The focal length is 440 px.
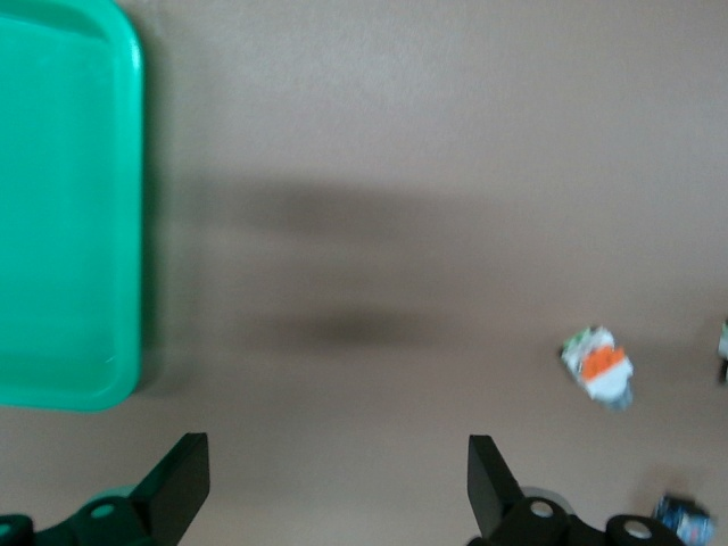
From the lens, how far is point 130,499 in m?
0.113

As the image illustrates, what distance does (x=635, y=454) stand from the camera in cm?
39.2

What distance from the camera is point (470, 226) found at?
31.2 centimetres

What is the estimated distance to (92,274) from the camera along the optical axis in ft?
0.979

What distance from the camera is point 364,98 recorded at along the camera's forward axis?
27.9 centimetres

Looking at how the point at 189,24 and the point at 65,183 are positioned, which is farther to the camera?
the point at 65,183

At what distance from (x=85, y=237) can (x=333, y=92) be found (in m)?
0.189

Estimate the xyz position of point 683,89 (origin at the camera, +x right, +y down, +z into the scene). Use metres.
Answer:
(0.211, -0.126, 0.292)

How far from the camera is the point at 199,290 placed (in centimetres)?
31.1

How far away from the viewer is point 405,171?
0.969 ft

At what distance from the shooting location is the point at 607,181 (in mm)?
309

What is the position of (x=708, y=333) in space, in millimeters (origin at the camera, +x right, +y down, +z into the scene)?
(278, 46, 357)

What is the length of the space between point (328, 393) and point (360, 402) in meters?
0.027

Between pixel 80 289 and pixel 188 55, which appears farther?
pixel 80 289

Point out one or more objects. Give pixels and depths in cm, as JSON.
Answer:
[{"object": "green tray", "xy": [63, 204], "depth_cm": 28.2}]

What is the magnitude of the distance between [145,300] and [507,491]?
278mm

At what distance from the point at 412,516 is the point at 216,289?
26.7 cm

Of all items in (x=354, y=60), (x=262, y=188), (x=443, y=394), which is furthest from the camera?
(x=443, y=394)
